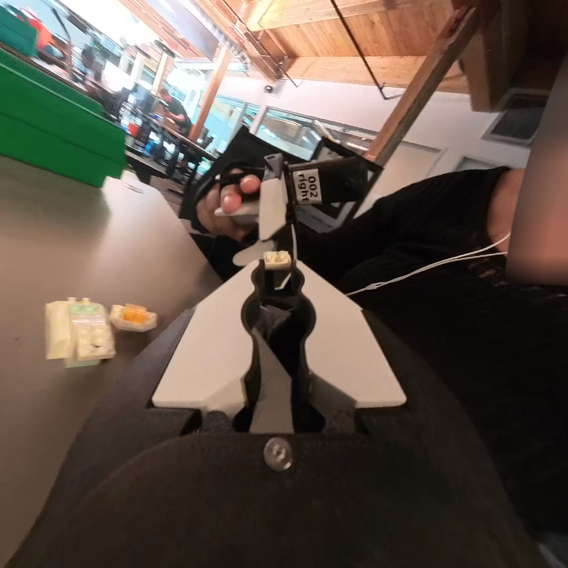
distance from the surface at (88, 405) to the grey table seen at (83, 232) is roughly 9 inches
Along the camera's viewing axis, the small white brick seen at (275, 260) is 6 inches out.
Between the green bin seen at (46, 127) and the grey table seen at (83, 232), the more distant from the lens is the green bin.
Measured from the camera, the surface at (6, 70) is 11 inches away.
